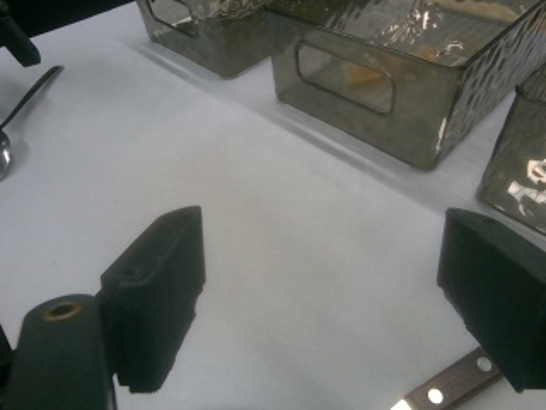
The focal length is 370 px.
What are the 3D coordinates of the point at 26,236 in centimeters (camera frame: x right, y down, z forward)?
(-16.1, 2.1, 24.6)

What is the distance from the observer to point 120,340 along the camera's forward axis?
67 mm

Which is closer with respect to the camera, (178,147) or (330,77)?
(330,77)

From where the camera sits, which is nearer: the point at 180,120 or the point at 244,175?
the point at 244,175

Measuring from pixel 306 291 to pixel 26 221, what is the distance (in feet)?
0.644

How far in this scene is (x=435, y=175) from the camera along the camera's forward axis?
247 millimetres

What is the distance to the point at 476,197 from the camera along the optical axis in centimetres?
22.7

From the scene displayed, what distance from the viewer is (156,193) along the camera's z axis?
0.261 meters

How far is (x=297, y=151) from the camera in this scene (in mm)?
277

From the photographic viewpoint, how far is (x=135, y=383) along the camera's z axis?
71 millimetres

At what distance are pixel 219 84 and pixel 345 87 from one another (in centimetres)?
13.8

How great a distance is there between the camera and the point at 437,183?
0.241 metres

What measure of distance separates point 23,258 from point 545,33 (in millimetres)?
405

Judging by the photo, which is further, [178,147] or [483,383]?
[178,147]

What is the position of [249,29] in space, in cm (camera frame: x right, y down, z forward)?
(-2.1, -16.0, 33.8)

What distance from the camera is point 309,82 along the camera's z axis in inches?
10.82

